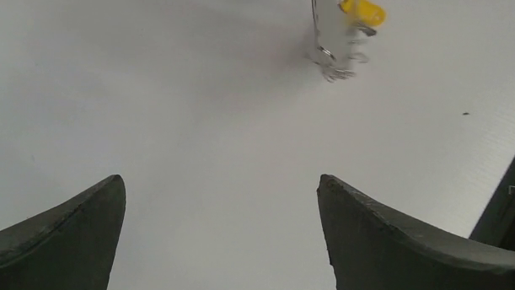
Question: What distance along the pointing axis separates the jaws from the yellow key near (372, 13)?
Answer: 262 mm.

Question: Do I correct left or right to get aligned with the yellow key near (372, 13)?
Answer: Right.

